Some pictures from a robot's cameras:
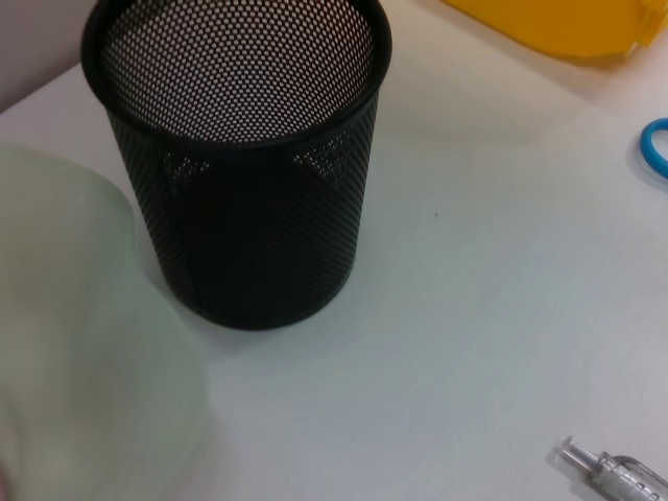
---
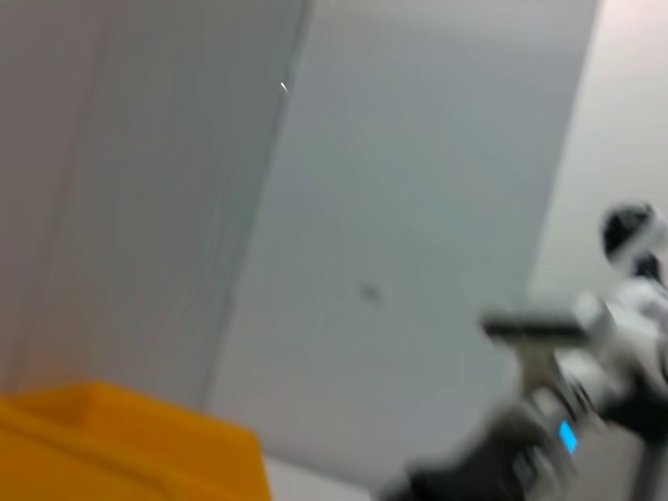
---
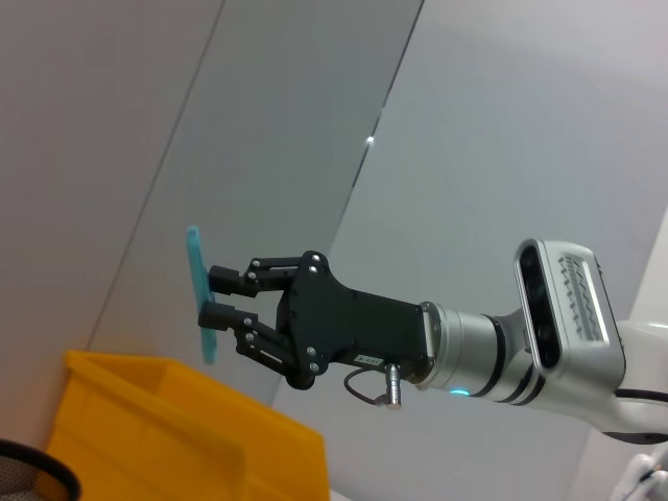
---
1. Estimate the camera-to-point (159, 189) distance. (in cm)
56.3 centimeters
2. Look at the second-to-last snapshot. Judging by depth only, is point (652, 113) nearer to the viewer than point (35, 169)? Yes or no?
No
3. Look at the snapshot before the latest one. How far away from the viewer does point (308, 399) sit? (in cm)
88.8 centimeters
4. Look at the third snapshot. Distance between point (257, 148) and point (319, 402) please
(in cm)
39.0 centimeters
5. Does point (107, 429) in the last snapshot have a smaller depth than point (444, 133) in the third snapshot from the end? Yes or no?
No
